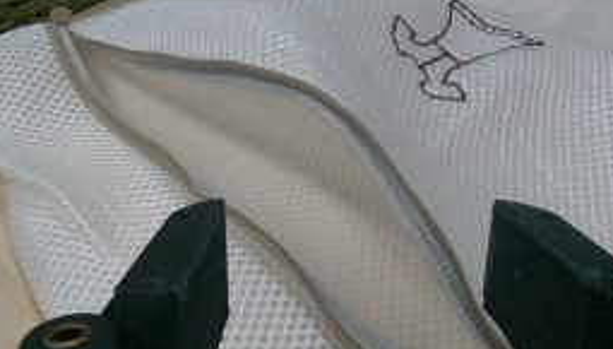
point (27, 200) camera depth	21.6 cm
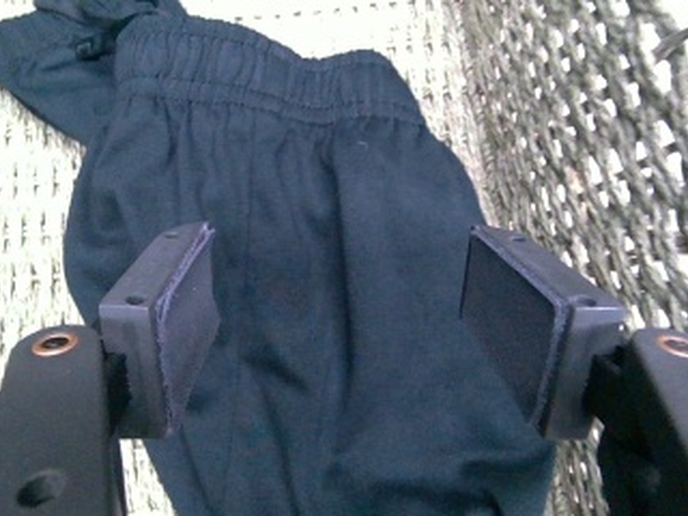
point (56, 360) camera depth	6.6 cm
